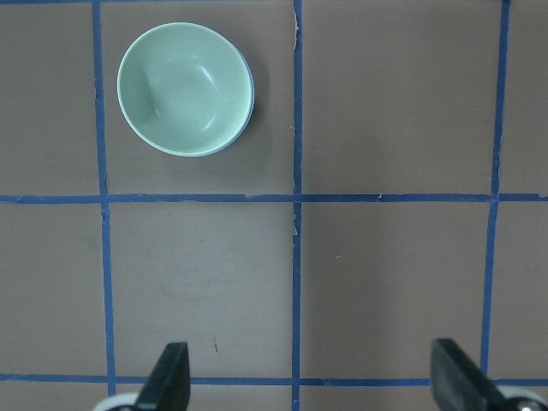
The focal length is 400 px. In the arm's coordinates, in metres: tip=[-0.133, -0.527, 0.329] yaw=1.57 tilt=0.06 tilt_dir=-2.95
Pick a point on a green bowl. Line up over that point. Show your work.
Green bowl: pixel (184, 86)
Where the gripper would land: (291, 238)
Offset right in the picture ≈ -0.122 m
Offset up in the picture ≈ 0.185 m
Picture right, in the arm's axes = (cos(yaw), sin(yaw)) = (cos(1.57), sin(1.57)) = (0.001, 1.000)
Picture up, in the arm's axes = (-sin(yaw), cos(yaw)) = (-1.000, 0.001)
Move = offset right × picture right + offset up × picture up = -0.122 × (0.001, 1.000) + 0.185 × (-1.000, 0.001) = (-0.185, -0.122) m
Goal = tip + move = (-0.133, -0.527) + (-0.185, -0.122) = (-0.318, -0.649) m
Length of the move = √((-0.185)² + (-0.122)²) = 0.222 m
Lined up before the move (within 0.02 m)? 0.222 ≥ 0.02, so no
